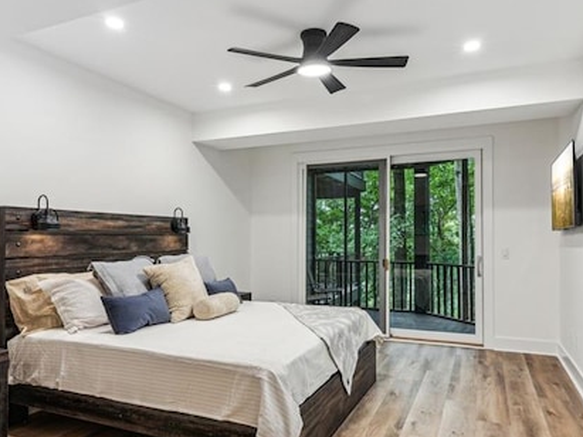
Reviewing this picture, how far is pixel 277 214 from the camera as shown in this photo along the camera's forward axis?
616 centimetres

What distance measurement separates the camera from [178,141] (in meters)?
4.99

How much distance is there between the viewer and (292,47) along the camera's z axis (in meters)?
3.50

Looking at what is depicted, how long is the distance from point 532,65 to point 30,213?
415 cm

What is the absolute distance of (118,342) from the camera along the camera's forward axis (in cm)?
266

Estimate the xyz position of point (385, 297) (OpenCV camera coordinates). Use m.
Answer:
(1.15, 0.97, 5.52)

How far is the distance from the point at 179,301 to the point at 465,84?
310 centimetres

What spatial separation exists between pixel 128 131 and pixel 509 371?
4.21m

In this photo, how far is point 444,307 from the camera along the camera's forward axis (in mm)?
5343

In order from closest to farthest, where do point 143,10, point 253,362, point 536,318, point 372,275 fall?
point 253,362 → point 143,10 → point 536,318 → point 372,275

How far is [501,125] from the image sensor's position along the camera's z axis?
4.99m

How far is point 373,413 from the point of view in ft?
10.4

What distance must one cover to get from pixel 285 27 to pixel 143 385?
2.46 metres

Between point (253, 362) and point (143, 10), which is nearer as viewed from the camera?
point (253, 362)

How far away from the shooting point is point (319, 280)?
19.8ft

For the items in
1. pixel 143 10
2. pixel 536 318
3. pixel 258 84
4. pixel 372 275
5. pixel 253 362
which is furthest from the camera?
pixel 372 275

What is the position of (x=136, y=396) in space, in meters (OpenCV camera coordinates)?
(-0.88, 1.02, 2.51)

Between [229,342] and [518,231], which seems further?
[518,231]

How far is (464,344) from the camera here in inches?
201

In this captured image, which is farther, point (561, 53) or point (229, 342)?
point (561, 53)

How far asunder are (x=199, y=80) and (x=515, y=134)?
335 centimetres

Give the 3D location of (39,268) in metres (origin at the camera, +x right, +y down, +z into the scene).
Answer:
(-1.86, 0.37, 3.26)

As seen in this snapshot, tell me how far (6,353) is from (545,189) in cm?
502
